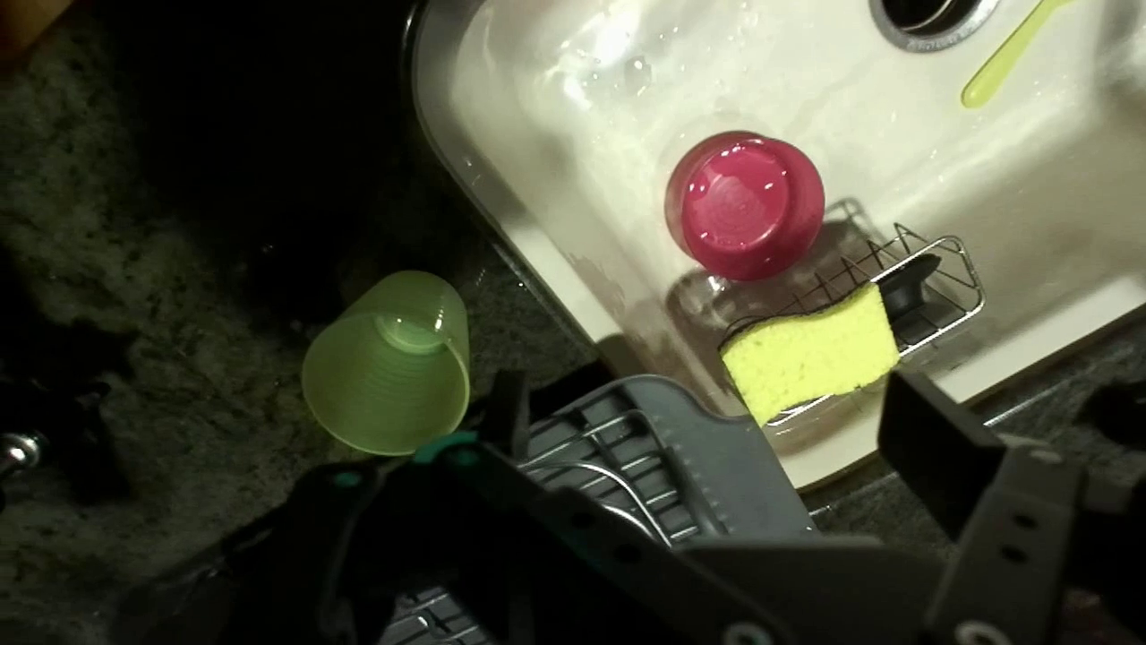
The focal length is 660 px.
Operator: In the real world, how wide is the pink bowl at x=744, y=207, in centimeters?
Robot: Close to 13.3 cm.
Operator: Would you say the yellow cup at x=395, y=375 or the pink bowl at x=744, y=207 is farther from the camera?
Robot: The pink bowl is further away.
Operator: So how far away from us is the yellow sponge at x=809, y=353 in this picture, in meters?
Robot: 0.461 m, roughly.
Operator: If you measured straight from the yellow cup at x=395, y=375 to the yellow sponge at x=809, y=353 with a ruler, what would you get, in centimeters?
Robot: It comes to 29.1 cm.
